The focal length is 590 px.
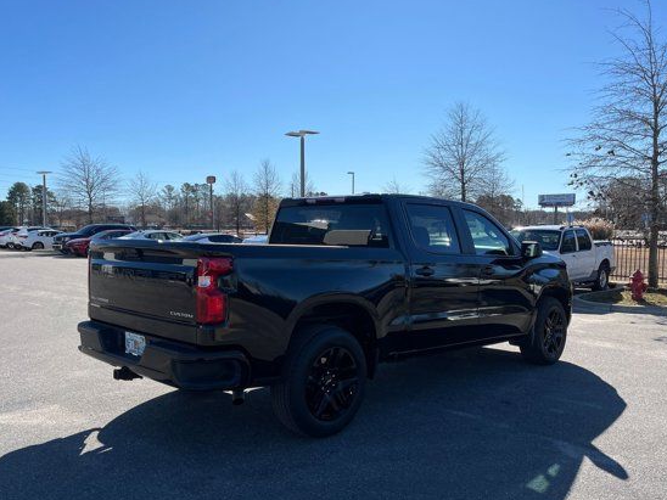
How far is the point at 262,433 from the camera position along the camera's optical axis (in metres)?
4.59

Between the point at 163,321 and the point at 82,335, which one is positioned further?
the point at 82,335

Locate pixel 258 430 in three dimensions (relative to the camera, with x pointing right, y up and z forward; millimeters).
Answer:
(-596, -1435, 4666)

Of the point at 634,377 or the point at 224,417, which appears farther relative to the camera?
the point at 634,377

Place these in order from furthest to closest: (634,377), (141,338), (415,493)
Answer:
1. (634,377)
2. (141,338)
3. (415,493)

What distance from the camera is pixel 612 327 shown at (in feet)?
32.4

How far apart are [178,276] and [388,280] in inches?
70.3

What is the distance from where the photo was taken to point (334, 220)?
5611 millimetres

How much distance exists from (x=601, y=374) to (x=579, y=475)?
3069mm

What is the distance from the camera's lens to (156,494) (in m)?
3.52

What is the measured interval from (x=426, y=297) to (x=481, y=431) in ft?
4.07

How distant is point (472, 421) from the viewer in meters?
4.90

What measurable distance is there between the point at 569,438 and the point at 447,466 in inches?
46.1

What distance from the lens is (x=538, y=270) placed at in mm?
6786

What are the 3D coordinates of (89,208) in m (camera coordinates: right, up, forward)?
(-19.17, 3.24, 46.22)

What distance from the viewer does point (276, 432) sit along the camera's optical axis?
4631mm

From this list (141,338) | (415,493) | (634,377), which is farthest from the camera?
(634,377)

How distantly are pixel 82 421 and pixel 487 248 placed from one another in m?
4.15

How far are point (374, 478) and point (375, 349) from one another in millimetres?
1328

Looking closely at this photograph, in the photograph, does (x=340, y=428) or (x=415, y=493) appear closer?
(x=415, y=493)

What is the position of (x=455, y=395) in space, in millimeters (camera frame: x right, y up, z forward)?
(1178, -1408, 5662)

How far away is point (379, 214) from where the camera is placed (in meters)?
5.34

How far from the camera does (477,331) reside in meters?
5.95
